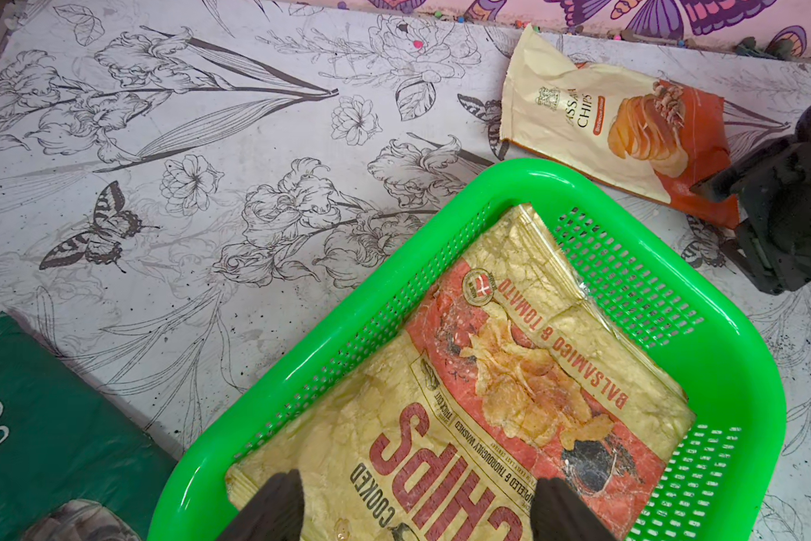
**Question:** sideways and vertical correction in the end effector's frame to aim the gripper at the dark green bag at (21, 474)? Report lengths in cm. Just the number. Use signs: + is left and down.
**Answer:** 26.4, 14.0

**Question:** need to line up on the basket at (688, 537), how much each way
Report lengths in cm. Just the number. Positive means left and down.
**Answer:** -17.0, 16.3

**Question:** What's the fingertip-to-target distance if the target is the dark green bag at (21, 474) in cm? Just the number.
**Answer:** 31.9

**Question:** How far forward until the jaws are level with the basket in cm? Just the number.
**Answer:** 8.8

